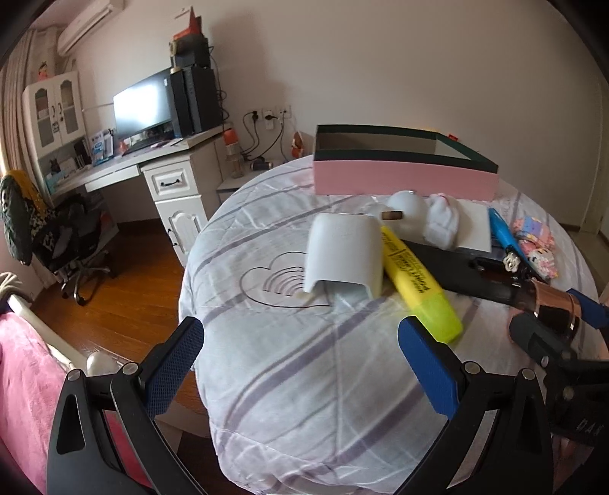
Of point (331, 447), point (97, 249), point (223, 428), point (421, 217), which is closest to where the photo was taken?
point (331, 447)

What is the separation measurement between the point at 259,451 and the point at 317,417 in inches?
1.61

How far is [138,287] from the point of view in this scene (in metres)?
1.188

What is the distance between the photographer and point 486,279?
13.5 centimetres

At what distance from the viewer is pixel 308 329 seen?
0.136 metres

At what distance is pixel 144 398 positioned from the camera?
0.180 ft

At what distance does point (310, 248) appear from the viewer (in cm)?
15.3

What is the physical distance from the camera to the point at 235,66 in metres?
1.011

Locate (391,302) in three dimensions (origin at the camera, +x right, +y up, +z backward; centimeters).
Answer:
(6.1, -3.4, -14.5)

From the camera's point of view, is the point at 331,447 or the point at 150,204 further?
the point at 150,204

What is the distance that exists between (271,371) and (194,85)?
47.70 inches

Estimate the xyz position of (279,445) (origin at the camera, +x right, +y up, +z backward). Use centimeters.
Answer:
(-1.0, -10.1, -9.0)

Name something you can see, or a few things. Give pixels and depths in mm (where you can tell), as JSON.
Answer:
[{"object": "chair", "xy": [50, 236]}, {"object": "yellow highlighter", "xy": [419, 278], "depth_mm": 137}, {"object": "desk", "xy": [114, 167], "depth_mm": 882}, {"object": "pink box", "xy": [404, 167], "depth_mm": 256}, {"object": "white cup-like shell", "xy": [345, 253], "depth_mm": 141}]

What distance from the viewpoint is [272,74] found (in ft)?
3.411

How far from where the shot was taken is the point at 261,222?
9.42 inches

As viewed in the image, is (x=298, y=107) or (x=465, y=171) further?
(x=298, y=107)

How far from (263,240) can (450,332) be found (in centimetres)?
16.9

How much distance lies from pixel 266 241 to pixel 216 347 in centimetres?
10.6
